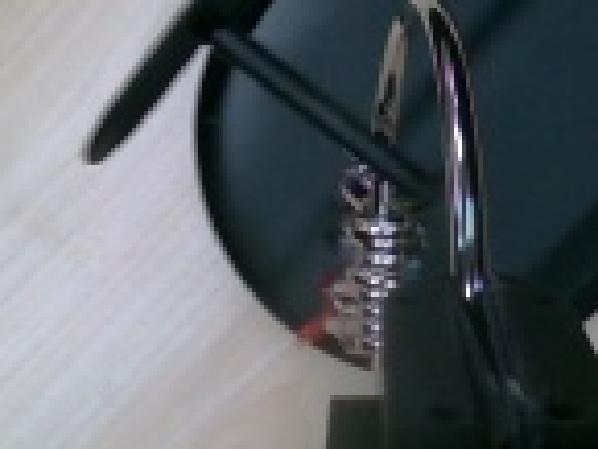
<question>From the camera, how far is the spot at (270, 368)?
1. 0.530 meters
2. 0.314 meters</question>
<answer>2</answer>
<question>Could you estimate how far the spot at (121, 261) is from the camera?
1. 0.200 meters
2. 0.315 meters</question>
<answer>2</answer>
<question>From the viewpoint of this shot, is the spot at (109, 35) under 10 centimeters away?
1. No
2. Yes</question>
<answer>1</answer>
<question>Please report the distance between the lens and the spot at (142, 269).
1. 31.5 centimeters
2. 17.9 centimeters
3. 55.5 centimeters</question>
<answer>1</answer>
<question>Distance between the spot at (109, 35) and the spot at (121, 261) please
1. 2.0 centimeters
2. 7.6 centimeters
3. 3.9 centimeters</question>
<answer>2</answer>
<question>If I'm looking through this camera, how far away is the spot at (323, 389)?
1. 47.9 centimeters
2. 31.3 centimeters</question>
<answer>2</answer>
